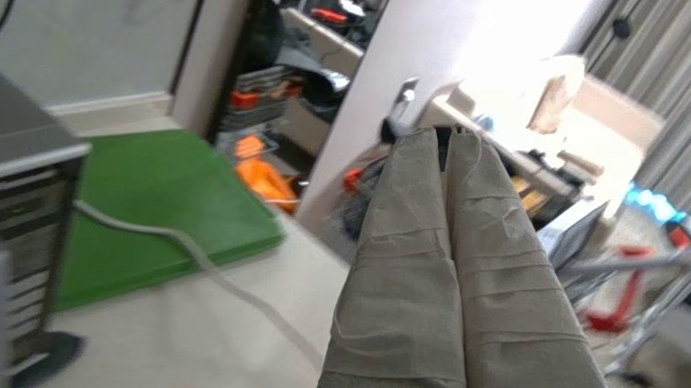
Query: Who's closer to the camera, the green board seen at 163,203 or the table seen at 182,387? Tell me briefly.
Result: The table is the nearer one.
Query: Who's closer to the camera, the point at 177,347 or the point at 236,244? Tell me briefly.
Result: The point at 177,347 is the nearer one.
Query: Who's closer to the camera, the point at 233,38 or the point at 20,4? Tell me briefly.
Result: The point at 20,4 is the nearer one.
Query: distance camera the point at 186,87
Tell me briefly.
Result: Approximately 1022 millimeters.
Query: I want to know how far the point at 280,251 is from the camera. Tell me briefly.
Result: The camera is 925 millimeters from the point at 280,251.
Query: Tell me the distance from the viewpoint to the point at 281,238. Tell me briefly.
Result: Somewhere near 919 millimeters.
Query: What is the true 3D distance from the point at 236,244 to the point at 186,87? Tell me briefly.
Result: I get 319 millimeters.
